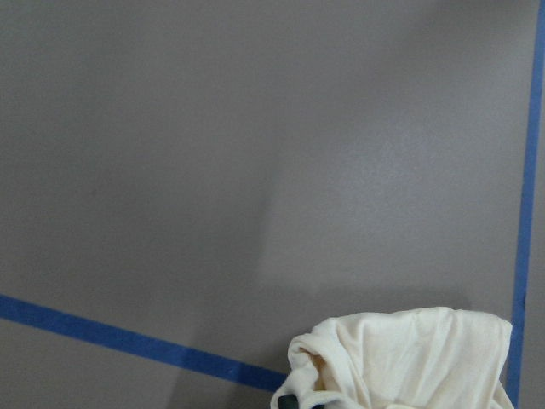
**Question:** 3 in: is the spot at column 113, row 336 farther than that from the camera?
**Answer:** Yes.

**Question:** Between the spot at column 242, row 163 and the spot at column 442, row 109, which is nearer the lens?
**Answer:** The spot at column 242, row 163.

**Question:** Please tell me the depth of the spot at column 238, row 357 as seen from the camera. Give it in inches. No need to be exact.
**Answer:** 8 in.

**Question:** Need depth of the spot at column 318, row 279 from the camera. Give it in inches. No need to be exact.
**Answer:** 9 in.

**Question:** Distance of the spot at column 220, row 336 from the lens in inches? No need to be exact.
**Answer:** 8 in.

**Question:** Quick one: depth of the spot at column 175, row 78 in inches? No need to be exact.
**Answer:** 9 in.

